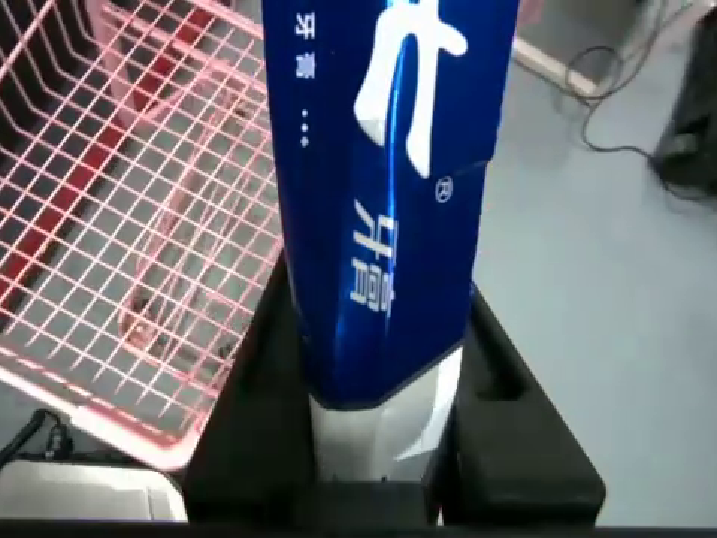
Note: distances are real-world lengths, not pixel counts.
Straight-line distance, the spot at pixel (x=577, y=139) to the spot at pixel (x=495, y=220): 0.30 m.
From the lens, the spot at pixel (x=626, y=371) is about 1.13 m away.
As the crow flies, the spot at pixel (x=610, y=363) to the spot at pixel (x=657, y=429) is 0.17 m.
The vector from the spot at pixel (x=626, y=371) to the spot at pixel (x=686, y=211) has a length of 0.42 m.
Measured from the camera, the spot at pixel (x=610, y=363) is 1.13 m away.
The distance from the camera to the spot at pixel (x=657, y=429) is 1.12 m.
